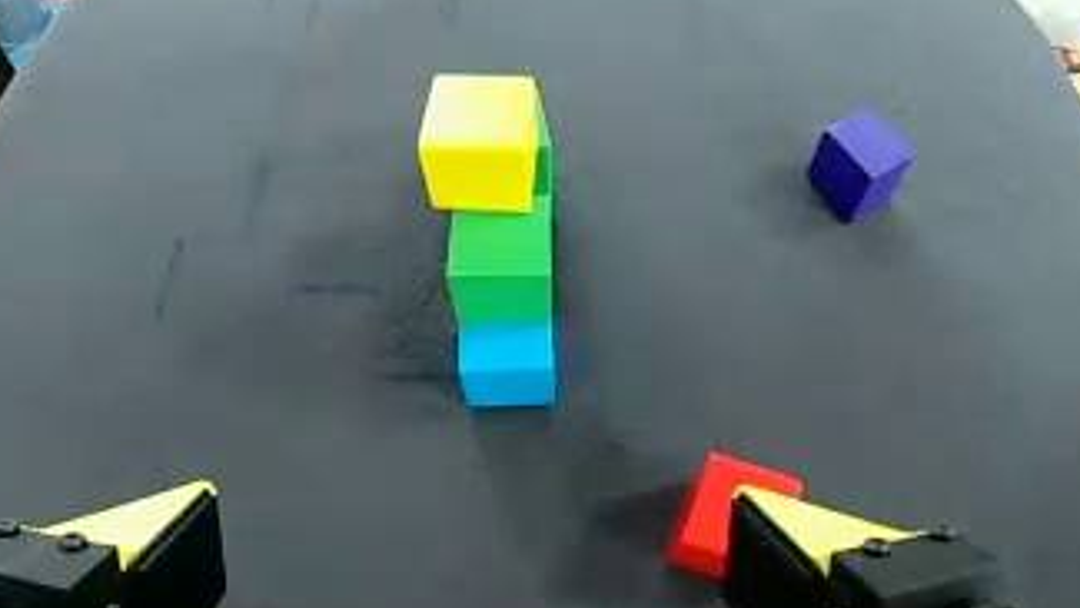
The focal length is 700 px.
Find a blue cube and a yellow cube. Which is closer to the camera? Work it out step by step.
Blue cube: pixel (510, 360), depth ≈ 21.7 cm
Yellow cube: pixel (480, 124), depth ≈ 19.4 cm
Compare the depths: 19.4 < 21.7
Closer: yellow cube
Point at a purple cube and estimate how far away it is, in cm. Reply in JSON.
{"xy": [855, 167], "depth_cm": 24.8}
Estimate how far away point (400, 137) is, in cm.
31.8
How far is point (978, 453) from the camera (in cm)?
20.2
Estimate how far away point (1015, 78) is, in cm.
31.0
